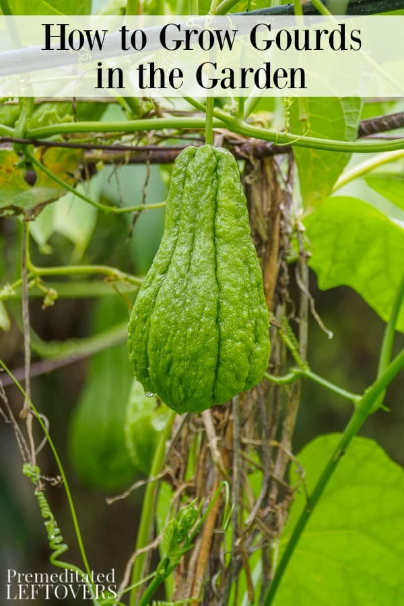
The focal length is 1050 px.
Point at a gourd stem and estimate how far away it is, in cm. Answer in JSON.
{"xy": [209, 121], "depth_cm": 53.1}
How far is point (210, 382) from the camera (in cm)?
52.5
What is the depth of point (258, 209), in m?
0.753
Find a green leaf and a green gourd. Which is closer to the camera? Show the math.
Green leaf: pixel (322, 128), depth ≈ 71.4 cm
Green gourd: pixel (200, 292), depth ≈ 52.7 cm
Compare the depths: 52.7 < 71.4
Answer: green gourd
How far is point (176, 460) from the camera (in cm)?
78.1
